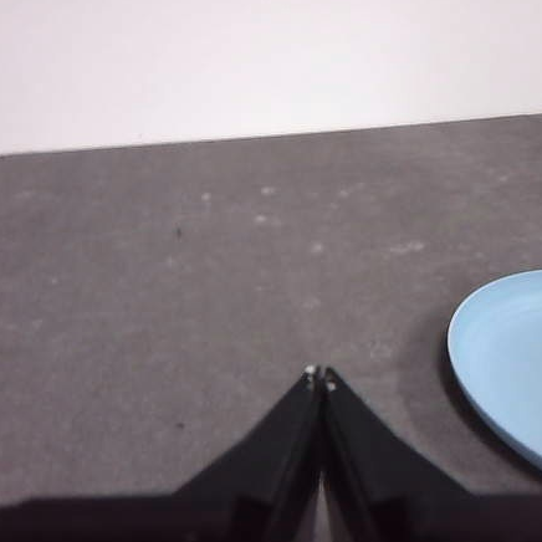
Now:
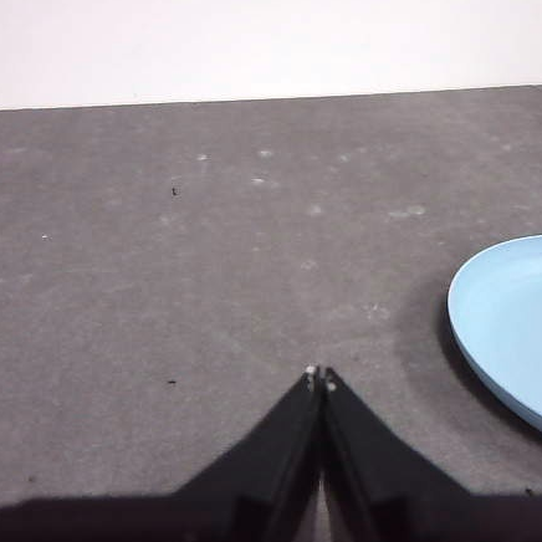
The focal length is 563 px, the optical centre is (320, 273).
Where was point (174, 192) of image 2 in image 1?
[179, 232]
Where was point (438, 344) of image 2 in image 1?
[439, 383]
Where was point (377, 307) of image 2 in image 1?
[379, 345]
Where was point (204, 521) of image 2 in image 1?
on the gripper
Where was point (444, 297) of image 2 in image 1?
[444, 334]
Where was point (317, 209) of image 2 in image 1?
[319, 247]
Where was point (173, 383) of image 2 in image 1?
[181, 427]
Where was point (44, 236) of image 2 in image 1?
[53, 281]
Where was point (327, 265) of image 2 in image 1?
[329, 303]
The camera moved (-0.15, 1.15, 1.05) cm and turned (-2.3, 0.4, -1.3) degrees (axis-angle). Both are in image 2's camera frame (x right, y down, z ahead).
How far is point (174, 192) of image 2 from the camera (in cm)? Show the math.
Same point in image 1: (179, 232)
Lens distortion: small
Without the rotation = (179, 232) rotated by (2.3, -0.4, 1.3) degrees = (175, 206)
Shift in y = 206 - 192 = 14 px
Pixels from centre = 206 - 273 = -67 px
Depth = (focal length · move down - pixels from centre · move ahead) / shift = (563 · 1.15 - (-67) · 1.05) / 14 = (647.45 - (-70.35)) / 14 = 717.8 / 14 = 51.3 cm
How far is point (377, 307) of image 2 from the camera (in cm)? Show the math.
Same point in image 1: (379, 345)
Lens distortion: small
Without the rotation = (379, 345) rotated by (2.3, -0.4, 1.3) degrees = (373, 323)
Shift in y = 323 - 307 = 16 px
Pixels from centre = 323 - 273 = 50 px
Depth = (focal length · move down - pixels from centre · move ahead) / shift = (563 · 1.15 - 50 · 1.05) / 16 = (647.45 - 52.5) / 16 = 594.95 / 16 = 37.2 cm
